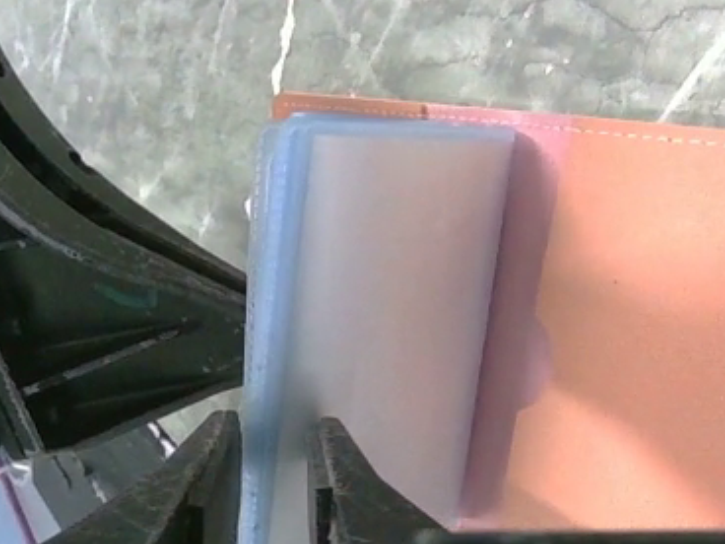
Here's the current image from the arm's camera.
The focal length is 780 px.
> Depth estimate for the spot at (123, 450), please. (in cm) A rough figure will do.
approx. 36 centimeters
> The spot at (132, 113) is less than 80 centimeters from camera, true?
yes
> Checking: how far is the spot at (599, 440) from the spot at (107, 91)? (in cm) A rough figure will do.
approx. 27 centimeters
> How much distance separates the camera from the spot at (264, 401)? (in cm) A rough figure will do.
approx. 14 centimeters
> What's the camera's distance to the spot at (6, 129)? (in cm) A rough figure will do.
approx. 19 centimeters
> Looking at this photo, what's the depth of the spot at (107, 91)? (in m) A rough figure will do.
approx. 0.34 meters
